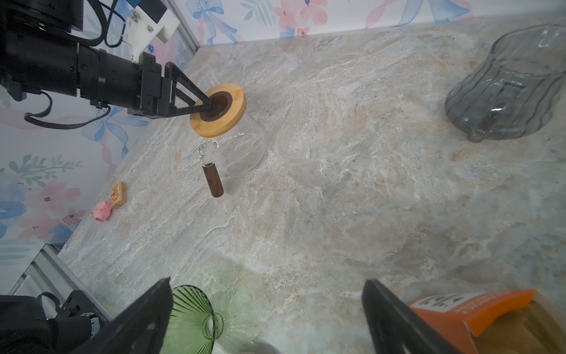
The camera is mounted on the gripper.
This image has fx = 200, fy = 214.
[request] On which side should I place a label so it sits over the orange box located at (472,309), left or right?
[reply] right
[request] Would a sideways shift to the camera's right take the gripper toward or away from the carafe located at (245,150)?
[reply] away from
